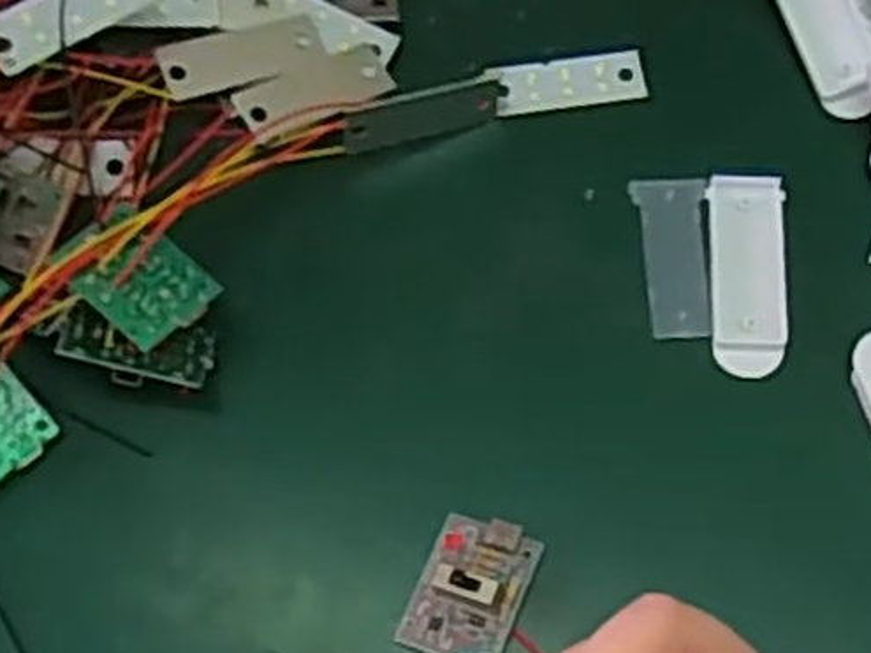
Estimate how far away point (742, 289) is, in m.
0.345
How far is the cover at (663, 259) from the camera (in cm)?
34.8
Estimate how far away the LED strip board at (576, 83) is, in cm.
36.6
